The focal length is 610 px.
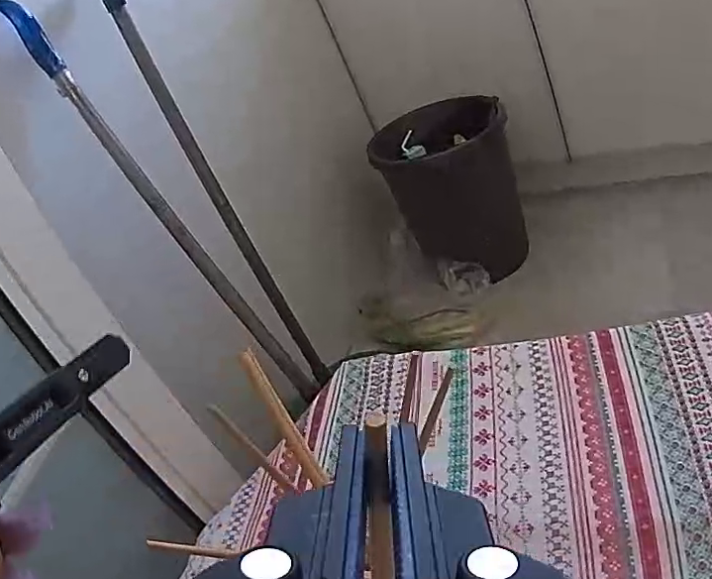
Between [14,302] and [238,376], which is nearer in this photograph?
[14,302]

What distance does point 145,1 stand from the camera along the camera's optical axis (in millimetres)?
765

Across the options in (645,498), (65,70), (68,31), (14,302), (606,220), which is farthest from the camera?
(606,220)

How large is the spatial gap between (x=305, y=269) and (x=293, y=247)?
1.84 inches

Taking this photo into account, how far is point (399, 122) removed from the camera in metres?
1.166

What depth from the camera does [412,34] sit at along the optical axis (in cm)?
113.7

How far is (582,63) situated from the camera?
1.051m

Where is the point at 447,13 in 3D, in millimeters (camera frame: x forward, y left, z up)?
(1081, -171, 530)

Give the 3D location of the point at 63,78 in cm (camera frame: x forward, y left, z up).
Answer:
(59.3, 32.5, 23.2)

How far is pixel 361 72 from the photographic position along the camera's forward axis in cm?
123.1

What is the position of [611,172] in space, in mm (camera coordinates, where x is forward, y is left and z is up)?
(1184, -532, 247)

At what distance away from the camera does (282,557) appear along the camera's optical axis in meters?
0.077

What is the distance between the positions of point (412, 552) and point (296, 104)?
1.073 meters

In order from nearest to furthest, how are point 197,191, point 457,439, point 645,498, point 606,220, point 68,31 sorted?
point 645,498
point 457,439
point 68,31
point 197,191
point 606,220

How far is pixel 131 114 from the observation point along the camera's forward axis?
739 millimetres

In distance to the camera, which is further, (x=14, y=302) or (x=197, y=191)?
(x=197, y=191)

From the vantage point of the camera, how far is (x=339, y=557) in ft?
0.259

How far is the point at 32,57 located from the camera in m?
0.599

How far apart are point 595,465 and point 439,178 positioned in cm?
64.1

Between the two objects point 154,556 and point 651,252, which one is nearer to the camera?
point 154,556

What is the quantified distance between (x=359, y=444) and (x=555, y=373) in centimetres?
48.2

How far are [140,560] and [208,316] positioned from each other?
366mm

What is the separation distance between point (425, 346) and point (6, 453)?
3.014ft
